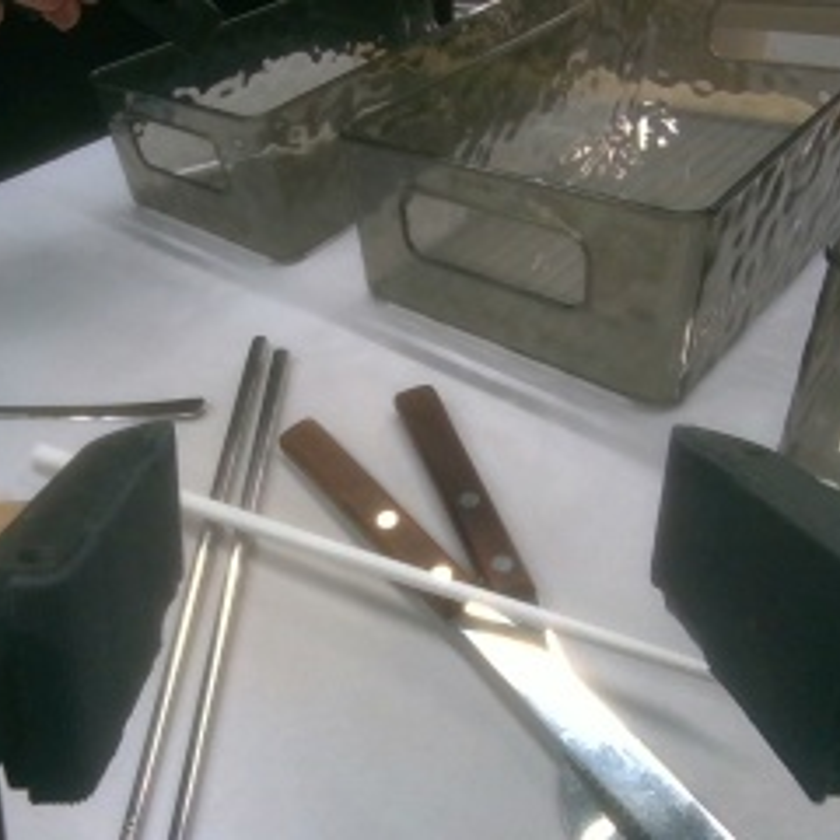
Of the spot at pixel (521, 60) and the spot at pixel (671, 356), the spot at pixel (521, 60) is higher.
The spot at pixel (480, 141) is 0.04 metres above the tabletop.
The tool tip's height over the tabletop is 0.11 metres.
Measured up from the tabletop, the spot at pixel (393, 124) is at 0.07 metres.
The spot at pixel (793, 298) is 0.00 metres above the tabletop.
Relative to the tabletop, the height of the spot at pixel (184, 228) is 0.00 metres.
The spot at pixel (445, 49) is 0.07 metres above the tabletop.
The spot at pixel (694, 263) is 0.06 metres above the tabletop.
